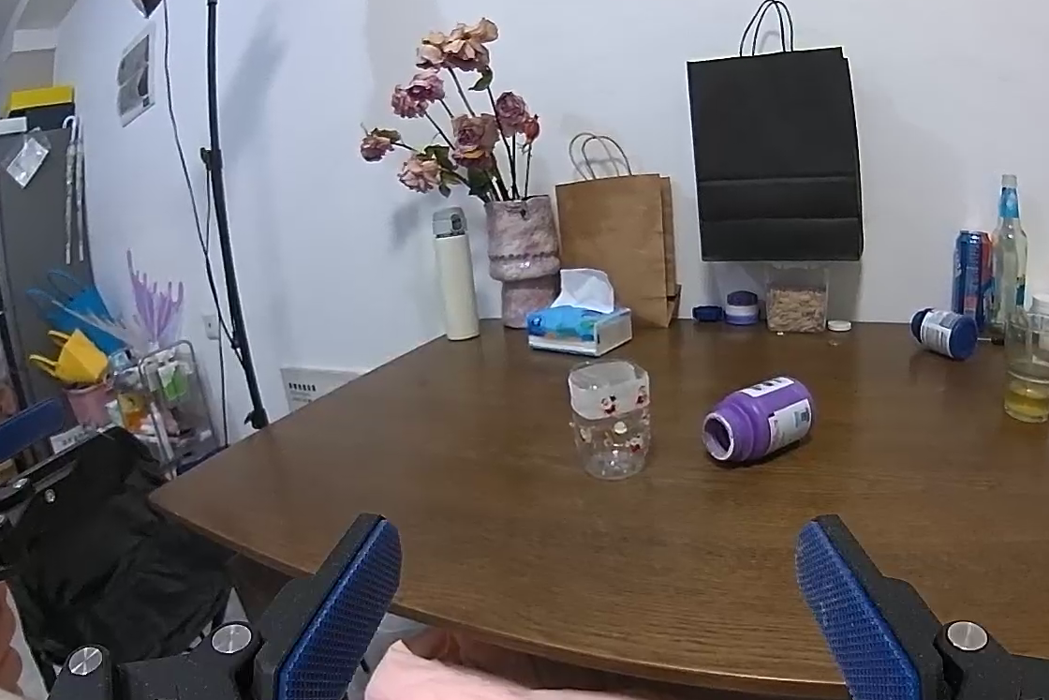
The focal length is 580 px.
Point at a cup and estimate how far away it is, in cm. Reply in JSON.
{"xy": [610, 394], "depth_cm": 46.3}
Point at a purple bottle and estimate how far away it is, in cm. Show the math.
Position in the image: (772, 415)
Opposite edges: (743, 389), (772, 451)
Apparent span = sqrt((772 - 743)^2 + (451 - 389)^2) = 68 px
Physical span: about 6.0 cm
Distance from the camera = focal length * physical span / apparent span = 580 * 6.0 / 68 = 51.2 cm
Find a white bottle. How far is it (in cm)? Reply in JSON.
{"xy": [454, 259], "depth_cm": 97.4}
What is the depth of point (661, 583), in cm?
35.7
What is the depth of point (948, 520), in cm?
36.8
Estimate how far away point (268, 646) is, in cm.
6.7
